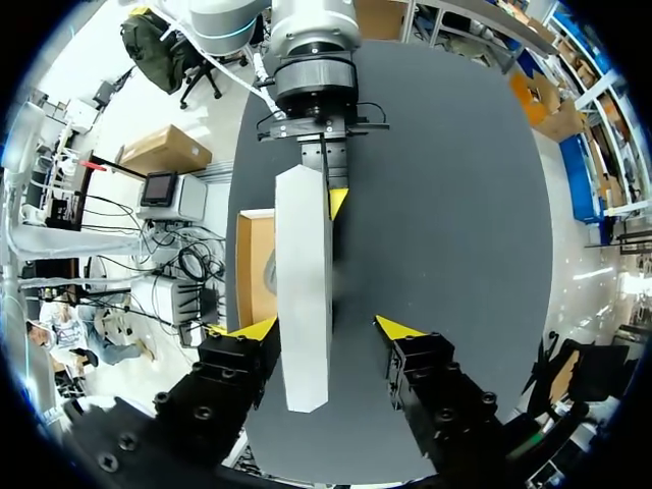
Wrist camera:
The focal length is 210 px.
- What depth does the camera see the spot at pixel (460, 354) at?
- 11.8 inches.
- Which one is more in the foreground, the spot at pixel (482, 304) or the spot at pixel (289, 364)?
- The spot at pixel (289, 364).
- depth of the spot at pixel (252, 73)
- 46.5 inches.
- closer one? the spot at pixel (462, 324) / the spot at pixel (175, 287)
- The spot at pixel (462, 324).
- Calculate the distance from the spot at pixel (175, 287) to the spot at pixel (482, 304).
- 47.1 inches.
